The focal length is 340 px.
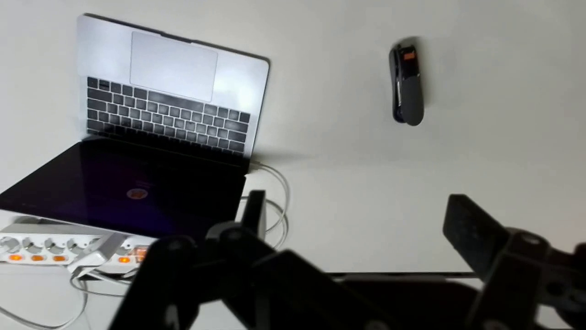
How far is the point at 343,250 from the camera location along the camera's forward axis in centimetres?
71.5

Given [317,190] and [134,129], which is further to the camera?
[317,190]

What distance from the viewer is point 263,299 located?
0.096m

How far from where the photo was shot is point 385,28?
0.541 metres

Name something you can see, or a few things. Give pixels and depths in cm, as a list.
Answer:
- laptop (167, 123): 58.8 cm

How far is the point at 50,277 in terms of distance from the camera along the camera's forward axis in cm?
72.9

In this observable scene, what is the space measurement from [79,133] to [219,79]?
269 millimetres

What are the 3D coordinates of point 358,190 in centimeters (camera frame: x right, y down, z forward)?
(12.5, 4.6, 65.7)

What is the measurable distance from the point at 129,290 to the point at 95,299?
82.1cm

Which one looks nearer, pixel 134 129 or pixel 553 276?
pixel 553 276

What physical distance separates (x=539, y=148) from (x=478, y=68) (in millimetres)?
209

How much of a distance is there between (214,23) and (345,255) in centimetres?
51.3

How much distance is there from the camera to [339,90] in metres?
0.578

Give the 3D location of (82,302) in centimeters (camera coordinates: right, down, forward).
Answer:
(-47.9, 30.7, 75.8)

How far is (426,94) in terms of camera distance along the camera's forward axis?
1.918 ft

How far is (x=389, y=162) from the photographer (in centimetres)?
63.5

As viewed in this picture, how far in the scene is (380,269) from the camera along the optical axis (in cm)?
73.8
